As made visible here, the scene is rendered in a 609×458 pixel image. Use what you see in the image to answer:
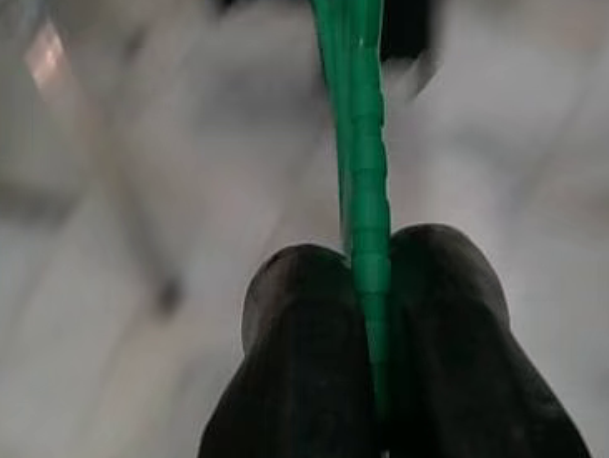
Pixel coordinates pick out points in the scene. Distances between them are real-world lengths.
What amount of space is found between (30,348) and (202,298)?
0.22 meters

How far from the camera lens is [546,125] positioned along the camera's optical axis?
2.847 ft

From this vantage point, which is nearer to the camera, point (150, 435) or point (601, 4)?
point (150, 435)

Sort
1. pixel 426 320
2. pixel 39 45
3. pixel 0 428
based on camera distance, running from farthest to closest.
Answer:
pixel 0 428, pixel 39 45, pixel 426 320

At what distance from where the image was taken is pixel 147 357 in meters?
0.81

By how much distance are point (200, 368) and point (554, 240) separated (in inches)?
17.99

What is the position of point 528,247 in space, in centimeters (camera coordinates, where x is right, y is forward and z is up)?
(27.4, 81.2, -2.2)

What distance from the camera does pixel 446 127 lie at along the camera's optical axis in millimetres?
885

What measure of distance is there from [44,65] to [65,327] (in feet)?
1.09

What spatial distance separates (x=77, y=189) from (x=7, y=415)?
30.4 cm

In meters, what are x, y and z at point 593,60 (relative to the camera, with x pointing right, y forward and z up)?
(0.393, 0.899, 0.229)

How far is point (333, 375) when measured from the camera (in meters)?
0.06

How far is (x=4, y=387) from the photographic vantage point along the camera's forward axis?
2.699 ft

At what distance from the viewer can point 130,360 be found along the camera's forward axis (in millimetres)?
814

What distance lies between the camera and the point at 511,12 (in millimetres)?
952

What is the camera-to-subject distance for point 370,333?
7.6 cm

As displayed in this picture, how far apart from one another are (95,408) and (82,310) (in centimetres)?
12.5

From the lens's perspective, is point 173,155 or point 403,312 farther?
point 173,155

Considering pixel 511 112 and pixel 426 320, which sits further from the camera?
pixel 511 112

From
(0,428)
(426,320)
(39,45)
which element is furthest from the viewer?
(0,428)

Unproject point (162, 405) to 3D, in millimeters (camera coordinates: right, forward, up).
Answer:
(-168, 790, -208)

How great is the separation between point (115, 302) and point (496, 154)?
0.52 meters

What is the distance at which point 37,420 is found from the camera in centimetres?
80.3
